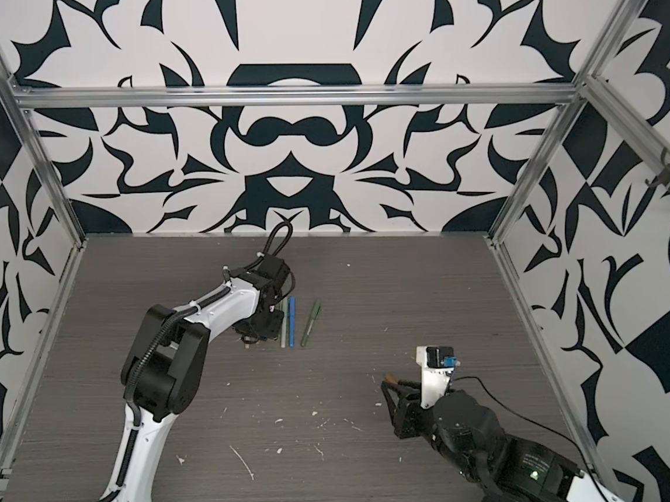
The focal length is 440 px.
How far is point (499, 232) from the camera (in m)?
1.261
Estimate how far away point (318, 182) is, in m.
1.169
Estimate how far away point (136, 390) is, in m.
0.595
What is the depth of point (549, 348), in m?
1.072
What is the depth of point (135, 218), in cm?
125.7
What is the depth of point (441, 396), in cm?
57.7
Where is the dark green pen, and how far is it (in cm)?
(314, 314), 106.7 cm
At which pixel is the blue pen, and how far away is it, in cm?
(291, 303), 109.0 cm
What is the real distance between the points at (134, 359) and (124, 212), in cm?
74.2
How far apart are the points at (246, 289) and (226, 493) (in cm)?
38.9
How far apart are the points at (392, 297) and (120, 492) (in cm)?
76.5
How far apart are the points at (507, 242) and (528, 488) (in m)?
0.942
